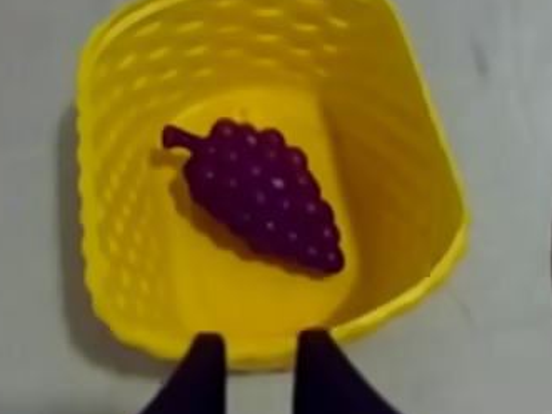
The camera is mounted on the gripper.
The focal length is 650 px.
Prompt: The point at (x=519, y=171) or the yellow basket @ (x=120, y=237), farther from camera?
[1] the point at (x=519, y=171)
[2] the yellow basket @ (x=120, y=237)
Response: 1

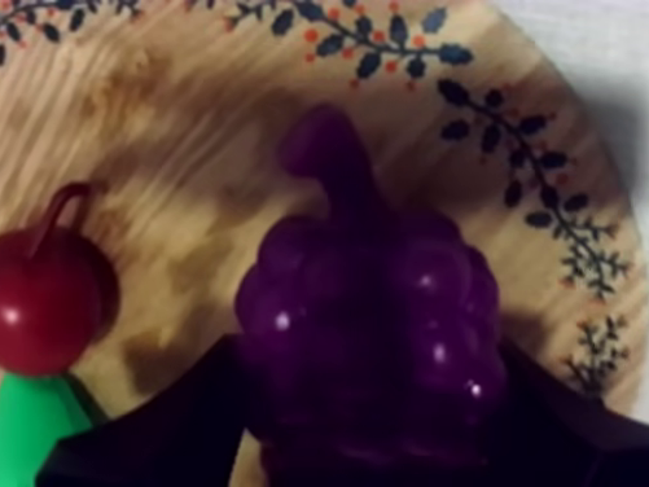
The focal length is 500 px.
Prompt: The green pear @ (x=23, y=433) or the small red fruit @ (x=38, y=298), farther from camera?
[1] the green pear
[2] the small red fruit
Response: 1

